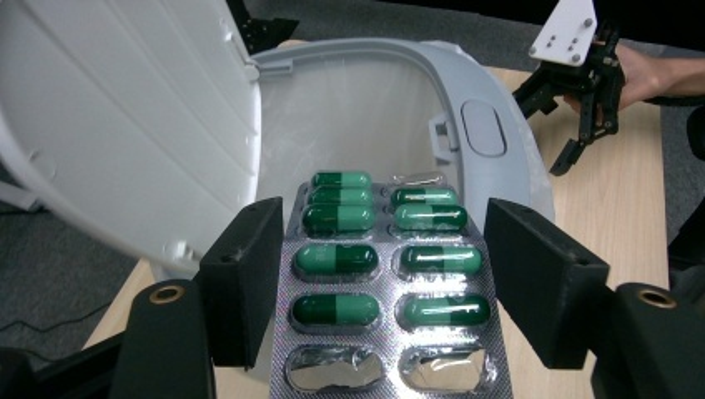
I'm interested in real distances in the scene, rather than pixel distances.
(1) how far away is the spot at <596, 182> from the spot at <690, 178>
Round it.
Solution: approximately 1.09 m
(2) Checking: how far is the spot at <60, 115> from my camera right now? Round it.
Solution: approximately 0.11 m
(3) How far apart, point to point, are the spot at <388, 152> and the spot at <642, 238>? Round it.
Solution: approximately 0.33 m
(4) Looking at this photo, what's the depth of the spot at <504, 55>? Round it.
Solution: approximately 1.52 m
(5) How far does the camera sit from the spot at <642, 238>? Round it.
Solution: approximately 0.41 m
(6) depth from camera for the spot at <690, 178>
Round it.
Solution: approximately 1.18 m
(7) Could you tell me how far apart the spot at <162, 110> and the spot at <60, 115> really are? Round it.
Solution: approximately 0.05 m
